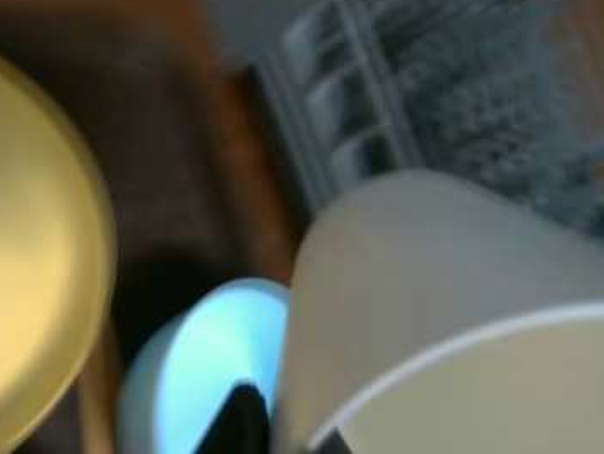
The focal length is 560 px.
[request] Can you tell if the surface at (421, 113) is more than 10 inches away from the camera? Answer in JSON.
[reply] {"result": true}
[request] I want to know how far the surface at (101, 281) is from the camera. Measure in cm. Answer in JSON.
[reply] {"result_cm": 25.4}
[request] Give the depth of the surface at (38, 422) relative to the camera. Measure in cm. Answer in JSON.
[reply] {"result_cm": 23.9}
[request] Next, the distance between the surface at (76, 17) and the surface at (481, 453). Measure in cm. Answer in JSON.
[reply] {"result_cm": 29.0}
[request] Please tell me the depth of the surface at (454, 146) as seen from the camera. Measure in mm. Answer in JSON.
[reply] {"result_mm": 561}
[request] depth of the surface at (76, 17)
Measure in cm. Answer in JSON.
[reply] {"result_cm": 29.6}
